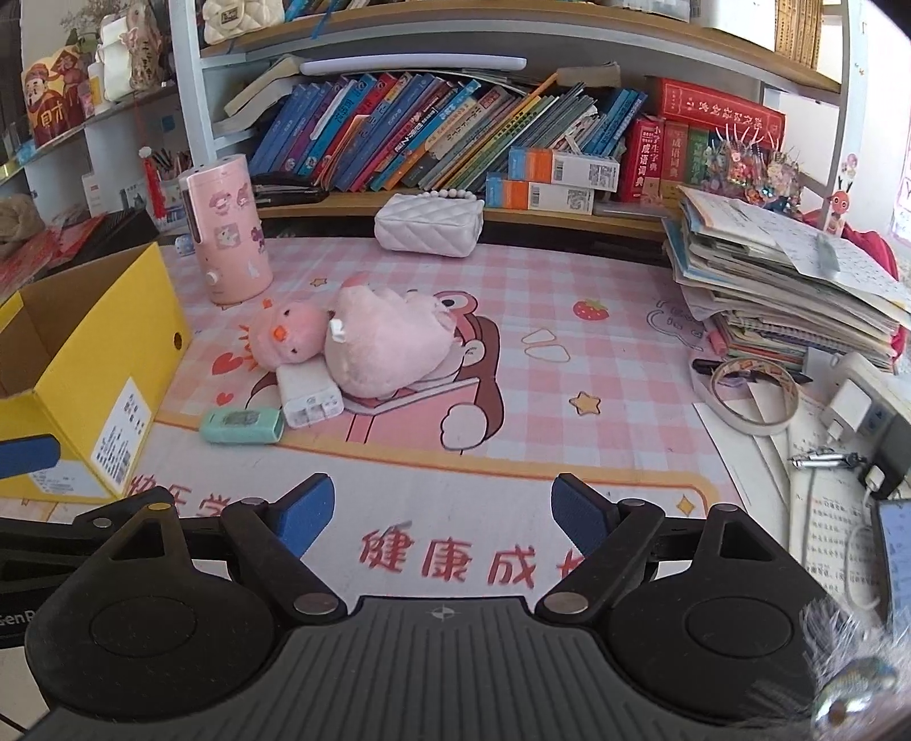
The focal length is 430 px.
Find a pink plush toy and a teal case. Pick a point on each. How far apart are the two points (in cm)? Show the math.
Pink plush toy: at (384, 341), depth ~ 28.2 cm
Teal case: at (232, 426), depth ~ 28.0 cm
Offset in the image plane ~ 12.7 cm
Depth offset = 28.2 - 28.0 = 0.2 cm
Distance = sqrt(offset in the image plane**2 + depth offset**2) = sqrt(12.7**2 + 0.2**2) = 12.7 cm
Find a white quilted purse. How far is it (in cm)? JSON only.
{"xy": [428, 224], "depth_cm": 46.6}
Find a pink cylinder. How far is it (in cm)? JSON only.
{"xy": [226, 224], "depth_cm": 39.0}
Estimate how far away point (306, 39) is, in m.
0.479
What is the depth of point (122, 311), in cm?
27.3
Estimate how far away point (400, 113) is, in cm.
52.3
